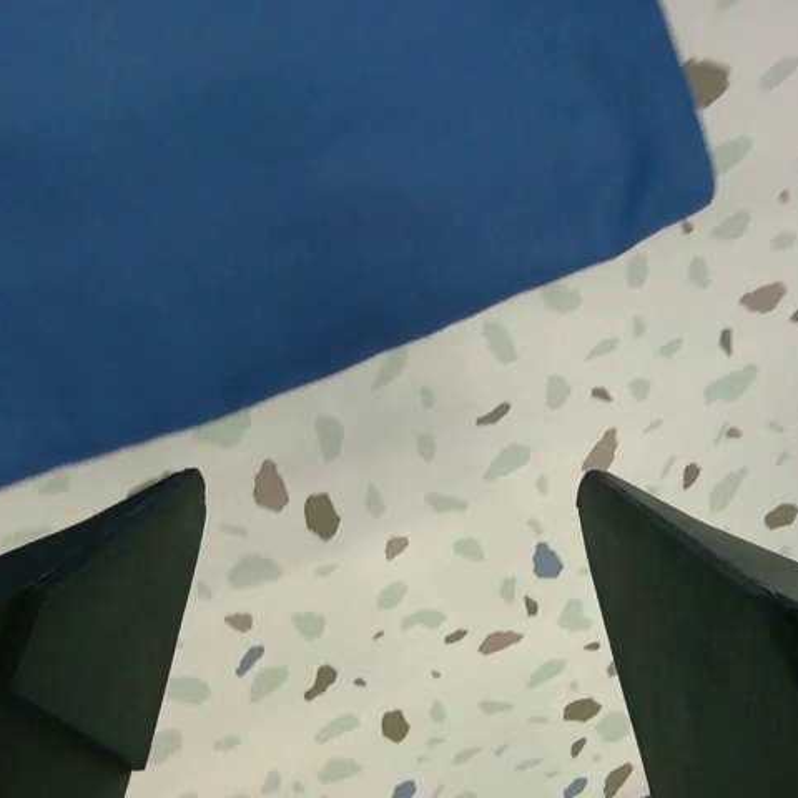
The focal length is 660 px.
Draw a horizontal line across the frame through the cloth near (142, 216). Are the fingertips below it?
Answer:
yep
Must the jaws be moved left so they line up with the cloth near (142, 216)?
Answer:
yep
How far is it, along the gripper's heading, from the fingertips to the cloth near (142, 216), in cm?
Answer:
8.0 cm
